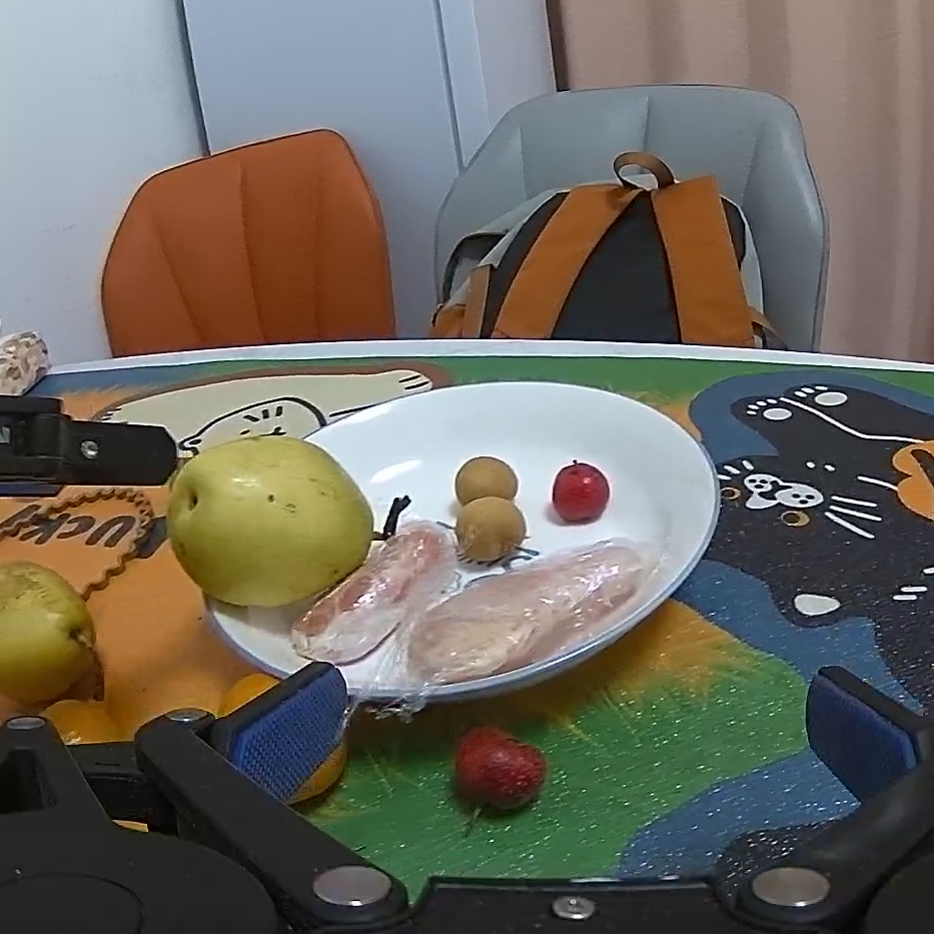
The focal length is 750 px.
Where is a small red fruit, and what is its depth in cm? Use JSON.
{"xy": [499, 773], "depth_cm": 20.3}
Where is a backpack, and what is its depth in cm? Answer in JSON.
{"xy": [593, 262], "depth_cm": 74.4}
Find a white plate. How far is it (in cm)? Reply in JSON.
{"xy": [398, 447], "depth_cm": 36.1}
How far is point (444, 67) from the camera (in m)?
0.988
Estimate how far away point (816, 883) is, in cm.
5.7
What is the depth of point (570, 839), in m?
0.205
